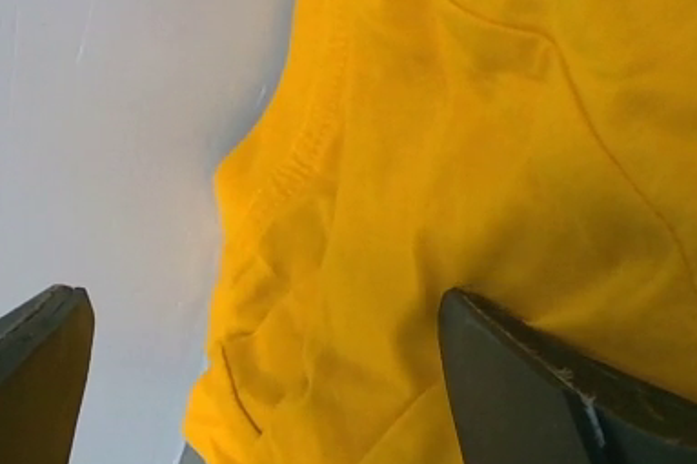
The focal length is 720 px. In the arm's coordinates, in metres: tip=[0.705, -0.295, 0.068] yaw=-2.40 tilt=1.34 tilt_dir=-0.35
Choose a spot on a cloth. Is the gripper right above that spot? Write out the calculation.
Cloth: at (568, 95)
Where the gripper would land: (388, 308)
Gap right in the image ≈ 0.049 m
Gap up in the image ≈ 0.036 m
Image right, in the arm's axes = (cos(yaw), sin(yaw)) = (cos(-2.40), sin(-2.40)) = (-0.737, -0.675)
Image up, in the arm's axes = (-sin(yaw), cos(yaw)) = (0.675, -0.737)
Move = gap right · image right + gap up · image up = 0.049 · (-0.737, -0.675) + 0.036 · (0.675, -0.737) = (-0.012, -0.060) m
New position = tip + move = (0.705, -0.295) + (-0.012, -0.060) = (0.693, -0.355) m
Distance to move = √((-0.012)² + (-0.060)²) = 0.061 m
Lined up (within 0.02 m)? 0.061 ≥ 0.02, so no
